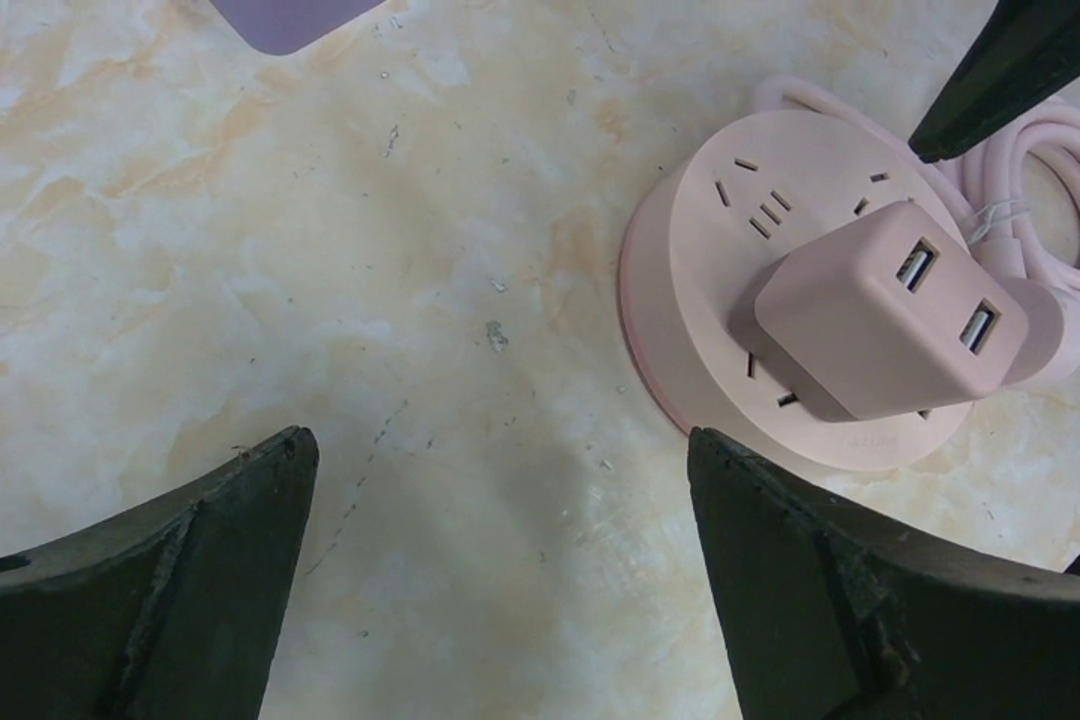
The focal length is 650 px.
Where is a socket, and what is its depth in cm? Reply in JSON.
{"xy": [791, 171], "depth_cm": 18.7}
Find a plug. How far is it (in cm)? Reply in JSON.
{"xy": [875, 318], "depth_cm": 12.9}
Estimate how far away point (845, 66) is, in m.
0.247
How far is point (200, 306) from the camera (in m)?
0.161
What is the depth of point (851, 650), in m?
0.080
